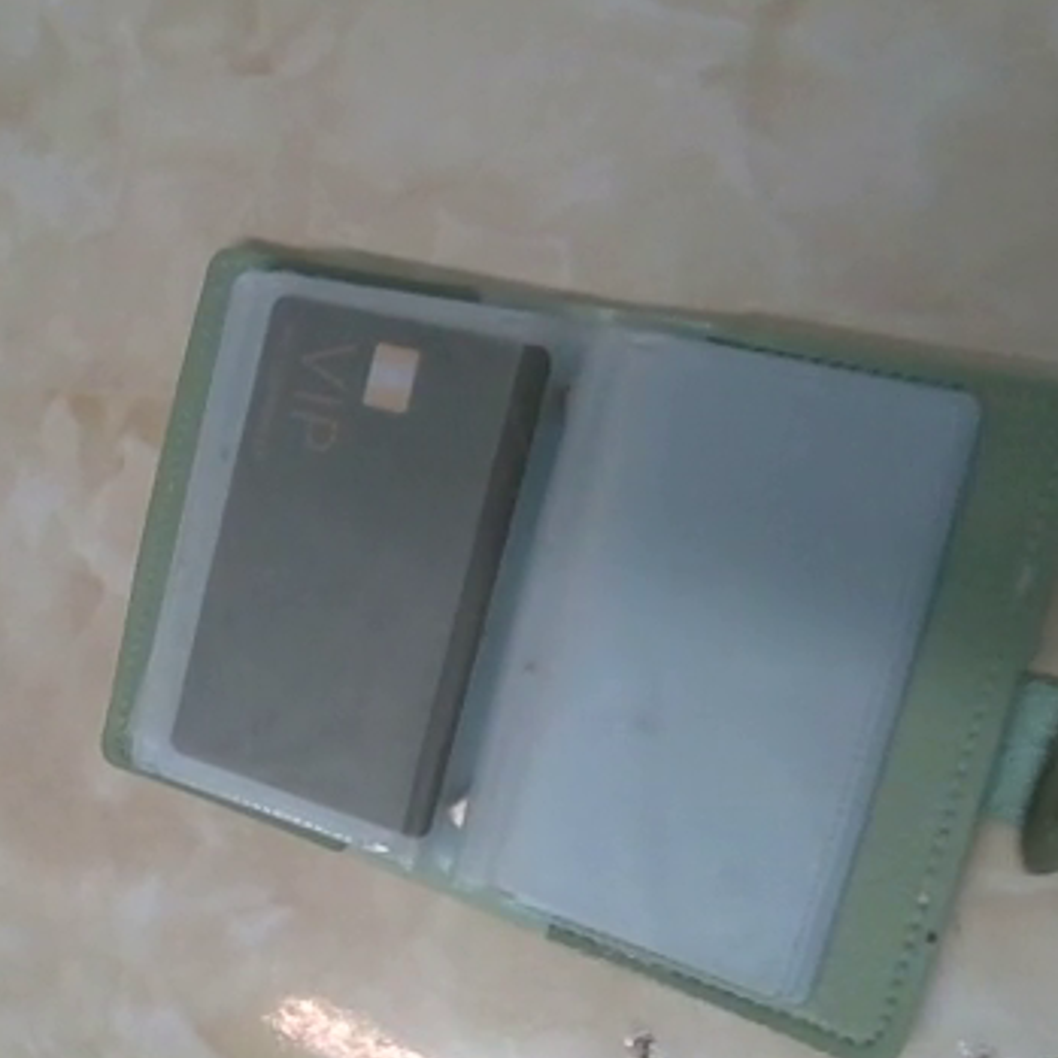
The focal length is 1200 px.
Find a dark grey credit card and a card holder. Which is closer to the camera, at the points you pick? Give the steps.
Dark grey credit card: pixel (356, 571), depth ~ 21.1 cm
Card holder: pixel (841, 692), depth ~ 18.3 cm
Compare the depths: 18.3 < 21.1
Answer: card holder
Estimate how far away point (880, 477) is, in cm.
18.1
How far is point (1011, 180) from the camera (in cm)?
17.5
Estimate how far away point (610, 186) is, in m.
0.201
